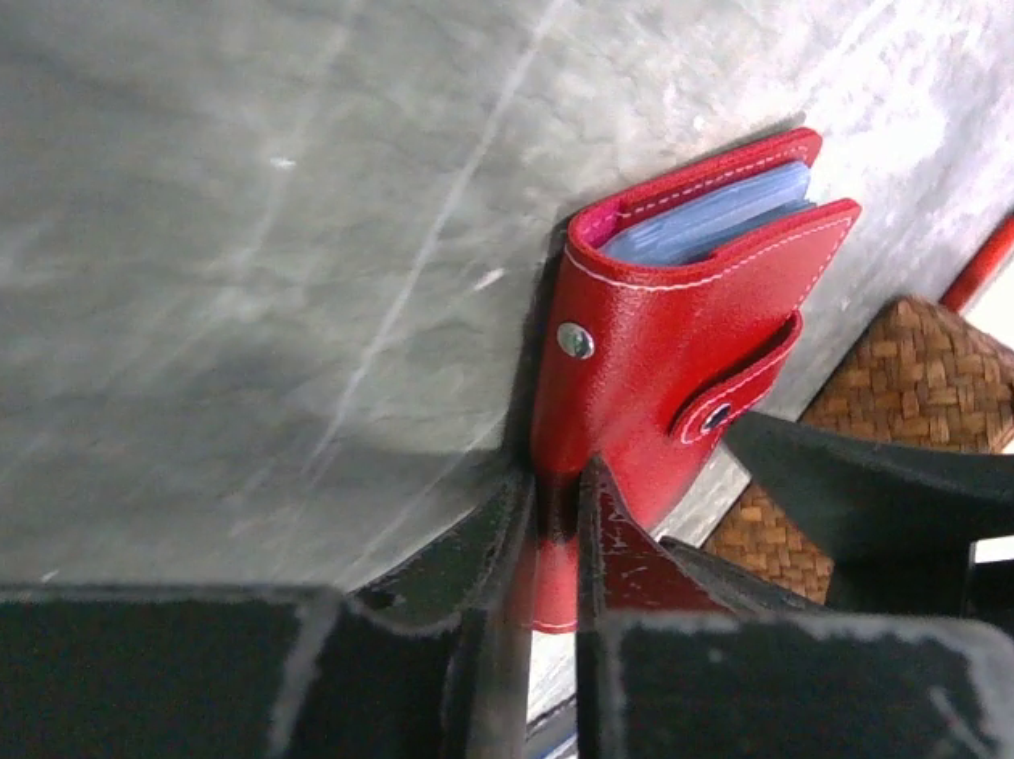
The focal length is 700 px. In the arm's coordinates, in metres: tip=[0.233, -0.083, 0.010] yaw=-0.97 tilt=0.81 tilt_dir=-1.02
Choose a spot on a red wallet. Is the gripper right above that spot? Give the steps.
Red wallet: at (670, 338)
Where the gripper would land: (540, 452)
Gap right in the picture ≈ 0.019 m
Gap up in the picture ≈ 0.035 m
Picture right, in the arm's axes = (cos(yaw), sin(yaw)) = (cos(-0.97), sin(-0.97)) = (0.565, -0.825)
Picture up, in the arm's axes = (-sin(yaw), cos(yaw)) = (0.825, 0.565)
Move = gap right * picture right + gap up * picture up = 0.019 * (0.565, -0.825) + 0.035 * (0.825, 0.565) = (0.040, 0.004) m
Target = tip + move = (0.233, -0.083) + (0.040, 0.004) = (0.273, -0.079) m
Length of the move = sqrt(0.040^2 + 0.004^2) = 0.040 m
Lined up (within 0.02 m)? 0.040 >= 0.02, so no
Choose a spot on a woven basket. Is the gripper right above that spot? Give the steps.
Woven basket: at (931, 386)
Where the gripper would land: (540, 452)
Gap right in the picture ≈ 0.206 m
Gap up in the picture ≈ -0.131 m, after correcting for the viewing angle (in raw pixels, the point is above the landing spot)
Picture right, in the arm's axes = (cos(yaw), sin(yaw)) = (cos(-0.97), sin(-0.97)) = (0.565, -0.825)
Picture up, in the arm's axes = (-sin(yaw), cos(yaw)) = (0.825, 0.565)
Move = gap right * picture right + gap up * picture up = 0.206 * (0.565, -0.825) + (-0.131) * (0.825, 0.565) = (0.008, -0.244) m
Target = tip + move = (0.233, -0.083) + (0.008, -0.244) = (0.241, -0.327) m
Length of the move = sqrt(0.008^2 + (-0.244)^2) = 0.244 m
Lined up (within 0.02 m)? 0.244 >= 0.02, so no
